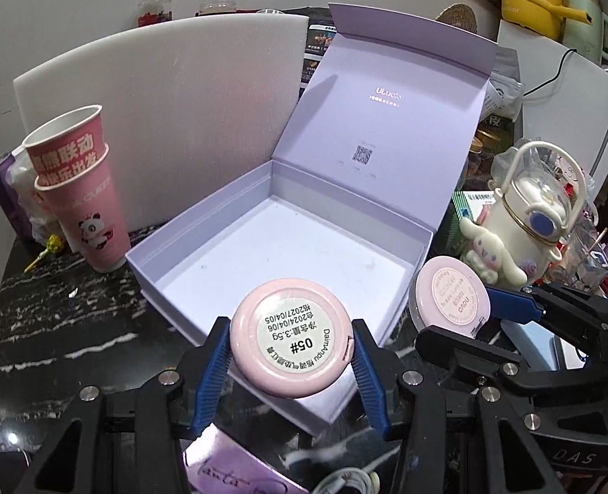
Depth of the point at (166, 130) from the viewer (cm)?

26.3 centimetres

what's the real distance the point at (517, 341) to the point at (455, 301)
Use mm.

217 millimetres

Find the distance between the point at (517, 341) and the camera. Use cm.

24.0 centimetres

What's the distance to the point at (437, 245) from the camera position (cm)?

32.1 centimetres

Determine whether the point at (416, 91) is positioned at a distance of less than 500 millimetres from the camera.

yes

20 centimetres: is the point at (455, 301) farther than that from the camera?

no

